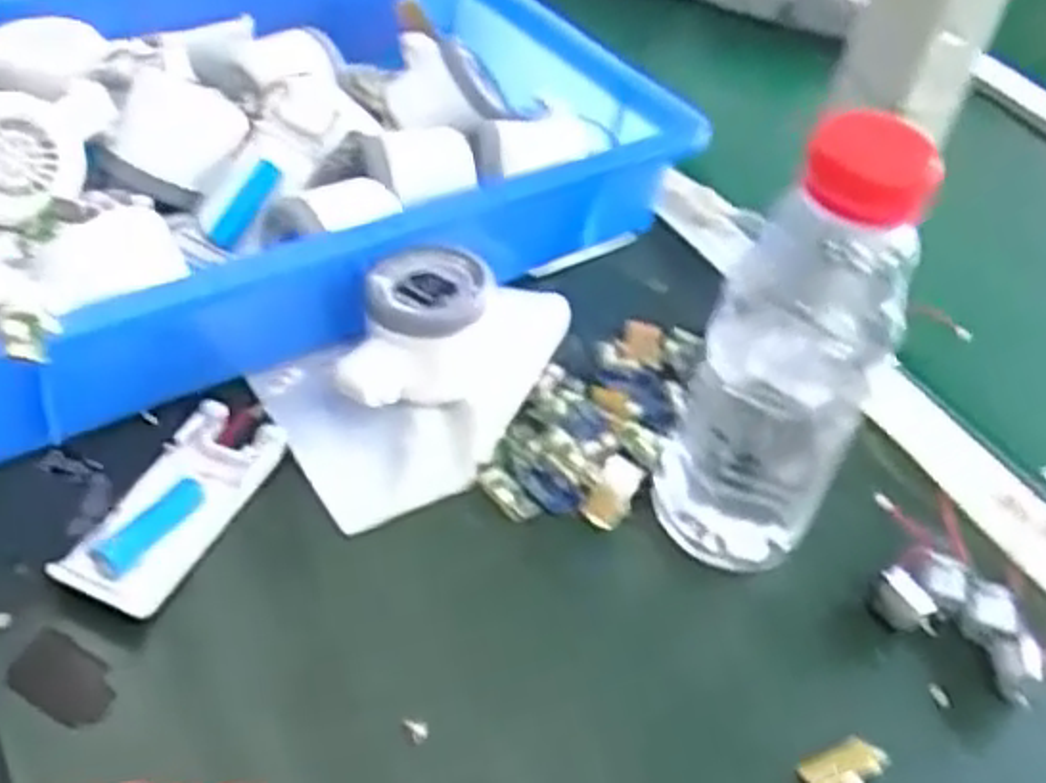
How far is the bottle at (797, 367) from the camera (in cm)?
42.4
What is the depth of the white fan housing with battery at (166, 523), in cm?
45.0
